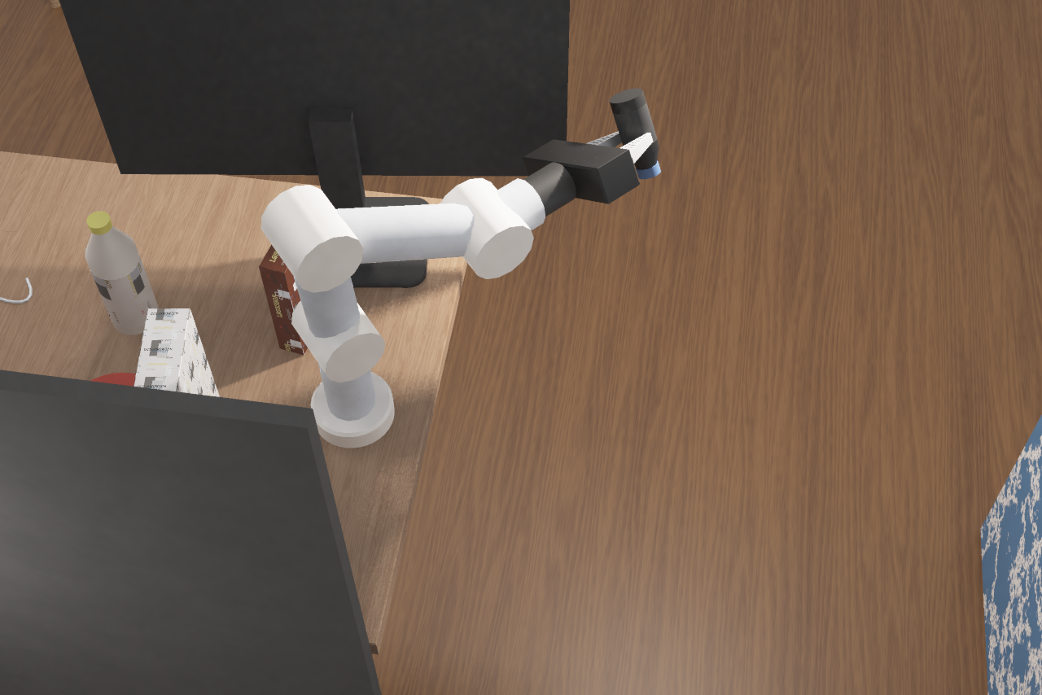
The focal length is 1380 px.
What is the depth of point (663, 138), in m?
3.410
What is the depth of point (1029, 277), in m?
3.142
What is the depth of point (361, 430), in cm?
181.3
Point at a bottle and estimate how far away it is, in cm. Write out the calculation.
Pixel: (119, 274)
Edges: (95, 281), (141, 262)
Size in the image = √((141 − 95)² + (281 − 262)²) = 50 px
True size ≈ 6.5 cm
Distance from the camera = focal length × true size ÷ size in the image = 1380 × 6.5 ÷ 50 = 179.4 cm
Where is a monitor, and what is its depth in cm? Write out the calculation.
Pixel: (327, 90)
Edges: (96, 104), (566, 104)
Size in the image = 566 − 96 = 470 px
True size ≈ 61.8 cm
Distance from the camera = focal length × true size ÷ size in the image = 1380 × 61.8 ÷ 470 = 181.5 cm
